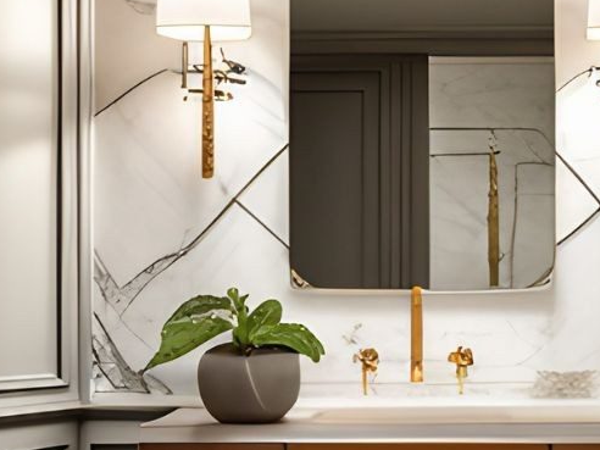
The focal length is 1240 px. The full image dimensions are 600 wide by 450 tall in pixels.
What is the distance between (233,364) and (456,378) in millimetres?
651

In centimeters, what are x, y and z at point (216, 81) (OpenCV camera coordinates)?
(-20, -35, 308)

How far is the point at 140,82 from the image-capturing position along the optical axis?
314cm

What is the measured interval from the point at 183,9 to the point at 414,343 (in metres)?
0.97

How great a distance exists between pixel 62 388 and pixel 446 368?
924 mm

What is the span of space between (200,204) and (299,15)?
0.53 metres

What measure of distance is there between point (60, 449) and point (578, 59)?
1567 millimetres

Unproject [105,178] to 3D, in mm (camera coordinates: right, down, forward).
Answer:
(-481, -115, 3146)

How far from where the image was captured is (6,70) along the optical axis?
286 cm

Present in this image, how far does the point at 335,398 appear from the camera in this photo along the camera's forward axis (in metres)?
3.05

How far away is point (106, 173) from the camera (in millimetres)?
3146

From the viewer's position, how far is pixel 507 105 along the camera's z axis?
301 cm

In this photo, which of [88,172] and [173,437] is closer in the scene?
[173,437]

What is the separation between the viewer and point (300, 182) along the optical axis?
3070 millimetres

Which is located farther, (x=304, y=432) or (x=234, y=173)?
(x=234, y=173)

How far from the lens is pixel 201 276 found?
3.10 meters

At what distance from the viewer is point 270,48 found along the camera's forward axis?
3098mm

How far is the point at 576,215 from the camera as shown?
2999 millimetres

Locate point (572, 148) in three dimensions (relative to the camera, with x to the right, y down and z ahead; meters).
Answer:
(0.67, -0.19, 3.01)

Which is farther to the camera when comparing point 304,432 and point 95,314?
point 95,314

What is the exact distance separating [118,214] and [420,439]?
1.04 meters
